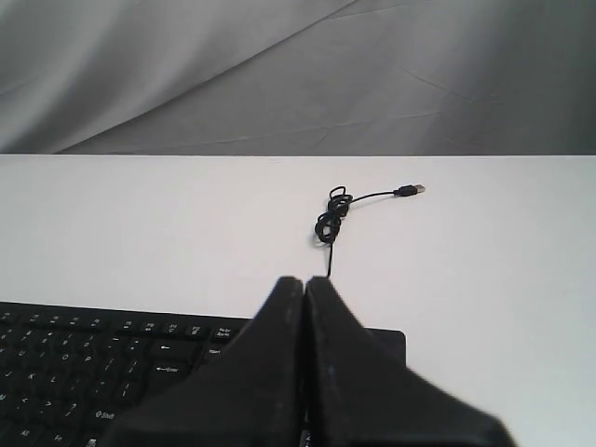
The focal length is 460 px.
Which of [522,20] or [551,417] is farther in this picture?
[522,20]

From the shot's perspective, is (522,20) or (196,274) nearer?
(196,274)

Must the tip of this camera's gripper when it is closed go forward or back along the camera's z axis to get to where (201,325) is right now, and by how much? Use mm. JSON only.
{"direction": "forward", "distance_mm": 240}

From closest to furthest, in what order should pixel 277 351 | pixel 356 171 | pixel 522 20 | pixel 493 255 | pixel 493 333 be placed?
1. pixel 277 351
2. pixel 493 333
3. pixel 493 255
4. pixel 356 171
5. pixel 522 20

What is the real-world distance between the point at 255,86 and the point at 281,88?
2.52 inches

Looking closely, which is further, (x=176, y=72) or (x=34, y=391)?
(x=176, y=72)

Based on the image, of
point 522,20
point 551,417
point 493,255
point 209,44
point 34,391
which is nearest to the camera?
point 551,417

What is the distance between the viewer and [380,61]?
102.6 cm

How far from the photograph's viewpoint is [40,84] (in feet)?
3.917

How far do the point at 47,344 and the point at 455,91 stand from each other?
934mm

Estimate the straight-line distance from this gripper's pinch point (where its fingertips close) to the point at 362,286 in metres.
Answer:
0.310

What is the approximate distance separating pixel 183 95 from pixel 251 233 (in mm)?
740

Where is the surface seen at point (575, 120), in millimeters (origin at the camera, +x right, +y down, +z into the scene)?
(602, -183, 1006)

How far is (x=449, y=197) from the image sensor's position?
553mm

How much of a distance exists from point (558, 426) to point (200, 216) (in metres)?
0.411

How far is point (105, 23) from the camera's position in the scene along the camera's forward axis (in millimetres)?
1085

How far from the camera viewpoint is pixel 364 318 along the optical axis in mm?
386

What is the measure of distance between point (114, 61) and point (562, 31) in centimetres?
99.9

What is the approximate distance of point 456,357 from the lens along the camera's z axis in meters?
0.344

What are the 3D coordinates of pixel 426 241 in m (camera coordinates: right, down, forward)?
(0.134, 0.038, 0.477)

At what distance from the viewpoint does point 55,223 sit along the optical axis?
0.576 meters

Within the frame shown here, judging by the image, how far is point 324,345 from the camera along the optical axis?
0.081 m

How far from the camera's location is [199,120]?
3.869ft

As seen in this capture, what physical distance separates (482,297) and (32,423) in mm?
351

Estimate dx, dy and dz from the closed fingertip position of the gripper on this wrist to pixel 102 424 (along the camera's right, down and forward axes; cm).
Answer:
(-12.4, 10.5, 17.2)

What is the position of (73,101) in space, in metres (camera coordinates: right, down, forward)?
(-0.583, -0.270, 1.204)

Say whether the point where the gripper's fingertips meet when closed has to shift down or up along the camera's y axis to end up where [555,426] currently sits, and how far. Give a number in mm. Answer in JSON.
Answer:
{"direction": "down", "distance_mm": 106}
